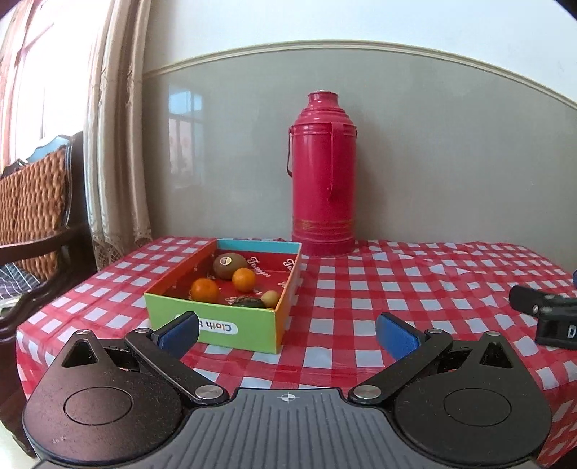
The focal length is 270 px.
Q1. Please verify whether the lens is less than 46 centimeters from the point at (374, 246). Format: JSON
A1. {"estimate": false}

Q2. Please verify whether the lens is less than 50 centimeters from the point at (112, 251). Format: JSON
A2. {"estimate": false}

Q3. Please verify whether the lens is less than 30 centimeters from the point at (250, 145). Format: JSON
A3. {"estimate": false}

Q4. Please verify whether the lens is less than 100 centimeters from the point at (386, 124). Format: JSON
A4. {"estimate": true}

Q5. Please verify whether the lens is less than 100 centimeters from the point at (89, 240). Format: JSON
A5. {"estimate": true}

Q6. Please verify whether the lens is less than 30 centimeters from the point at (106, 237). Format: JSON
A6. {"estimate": false}

